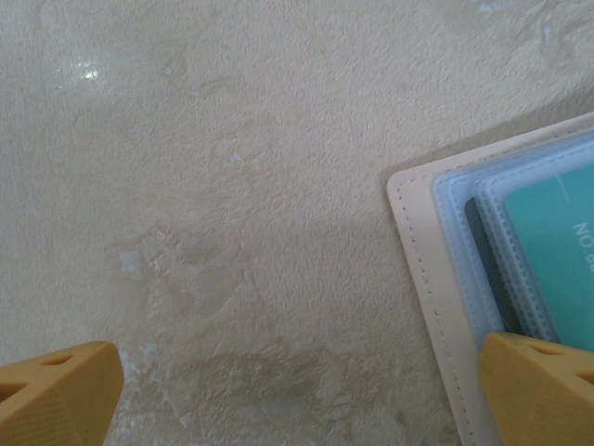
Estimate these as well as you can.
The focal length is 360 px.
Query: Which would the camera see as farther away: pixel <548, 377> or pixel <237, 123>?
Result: Pixel <237, 123>, by depth.
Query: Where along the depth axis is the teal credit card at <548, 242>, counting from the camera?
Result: I'd estimate 8.5 cm.
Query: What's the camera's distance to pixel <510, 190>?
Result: 8.7 cm, roughly.
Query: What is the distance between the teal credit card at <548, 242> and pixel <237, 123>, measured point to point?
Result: I get 8.8 cm.
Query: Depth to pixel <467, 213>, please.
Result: It's roughly 9.6 cm from the lens.
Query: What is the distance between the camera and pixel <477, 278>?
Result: 9.8 cm from the camera.
